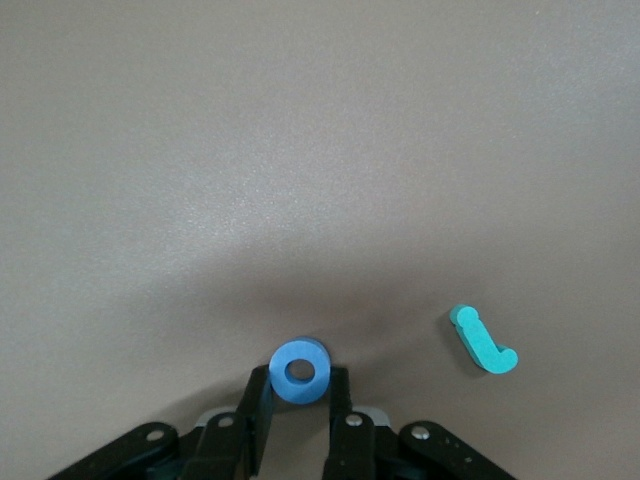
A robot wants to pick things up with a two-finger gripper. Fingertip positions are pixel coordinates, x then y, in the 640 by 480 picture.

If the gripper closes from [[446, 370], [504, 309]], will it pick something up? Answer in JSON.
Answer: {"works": true}

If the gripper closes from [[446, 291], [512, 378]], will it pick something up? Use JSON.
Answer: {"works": true}

